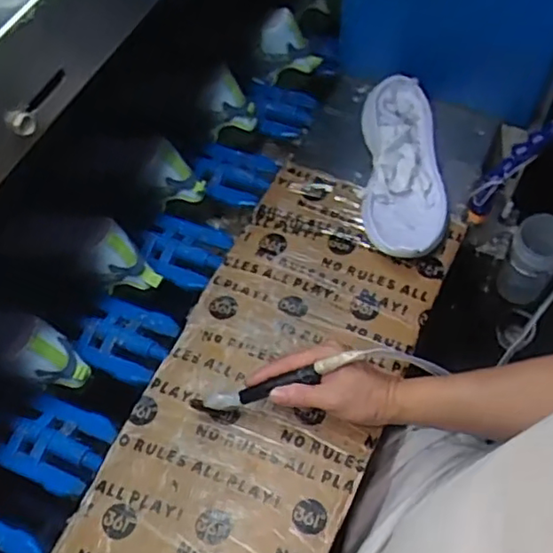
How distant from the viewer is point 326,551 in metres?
0.56

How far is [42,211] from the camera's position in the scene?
0.78 metres

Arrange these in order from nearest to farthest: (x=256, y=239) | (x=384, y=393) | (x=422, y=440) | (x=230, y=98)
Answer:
(x=384, y=393) → (x=422, y=440) → (x=256, y=239) → (x=230, y=98)

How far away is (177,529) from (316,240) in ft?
1.20

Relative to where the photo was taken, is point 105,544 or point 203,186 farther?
point 203,186

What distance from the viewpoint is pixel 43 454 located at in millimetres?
668

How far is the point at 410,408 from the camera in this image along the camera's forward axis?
1.863 feet

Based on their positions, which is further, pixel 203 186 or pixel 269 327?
pixel 203 186

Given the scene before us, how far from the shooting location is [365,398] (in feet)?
1.88

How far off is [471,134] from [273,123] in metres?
0.28

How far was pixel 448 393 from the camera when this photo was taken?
1.834 ft

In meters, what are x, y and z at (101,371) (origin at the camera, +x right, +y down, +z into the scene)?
(-0.207, 0.112, 0.725)

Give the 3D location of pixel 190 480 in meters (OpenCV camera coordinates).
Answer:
(-0.086, 0.204, 0.605)

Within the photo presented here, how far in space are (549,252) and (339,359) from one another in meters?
0.38

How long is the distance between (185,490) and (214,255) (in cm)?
30.8

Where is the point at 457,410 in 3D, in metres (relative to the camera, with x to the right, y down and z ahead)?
(0.167, 0.123, 0.556)

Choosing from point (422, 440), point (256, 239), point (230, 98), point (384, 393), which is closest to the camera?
point (384, 393)

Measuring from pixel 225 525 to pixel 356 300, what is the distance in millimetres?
285

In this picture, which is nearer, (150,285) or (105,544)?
(105,544)

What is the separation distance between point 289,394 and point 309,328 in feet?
0.41

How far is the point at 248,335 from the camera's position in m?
0.69

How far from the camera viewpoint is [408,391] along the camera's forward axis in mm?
573

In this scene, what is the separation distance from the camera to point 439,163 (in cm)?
80.6
